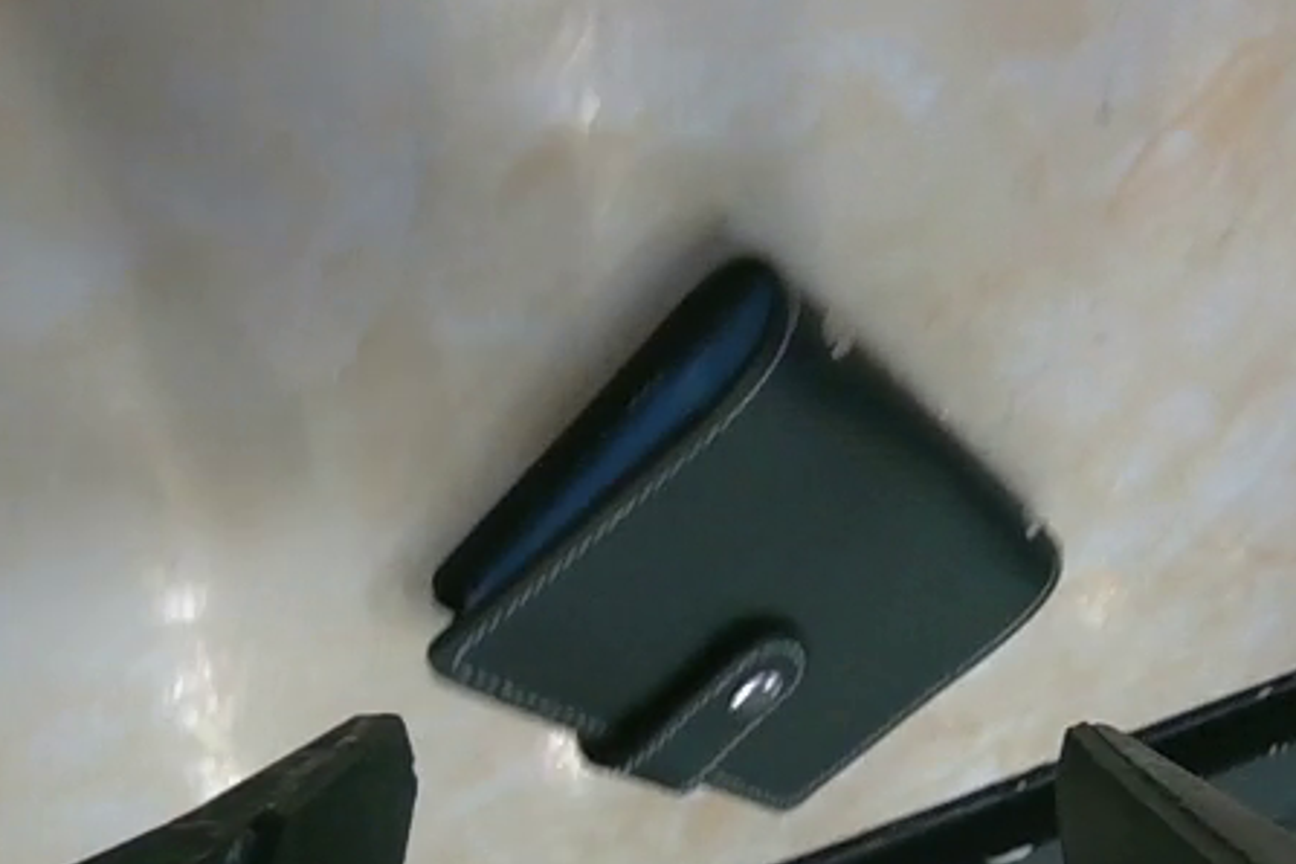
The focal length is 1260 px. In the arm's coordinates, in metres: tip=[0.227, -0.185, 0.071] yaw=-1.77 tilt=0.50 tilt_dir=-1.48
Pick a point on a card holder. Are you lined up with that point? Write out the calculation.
Card holder: pixel (752, 563)
Spot straight below the gripper: (581, 547)
Offset right in the picture ≈ 0.028 m
Offset up in the picture ≈ -0.015 m
Picture right, in the arm's axes = (cos(yaw), sin(yaw)) = (cos(-1.77), sin(-1.77)) = (-0.198, -0.980)
Picture up, in the arm's axes = (-sin(yaw), cos(yaw)) = (0.980, -0.198)
Move = offset right × picture right + offset up × picture up = 0.028 × (-0.198, -0.980) + (-0.015) × (0.980, -0.198) = (-0.020, -0.024) m
Target = tip + move = (0.227, -0.185) + (-0.020, -0.024) = (0.207, -0.209) m
Length of the move = √((-0.020)² + (-0.024)²) = 0.031 m
Lined up (within 0.02 m)? 0.031 ≥ 0.02, so no
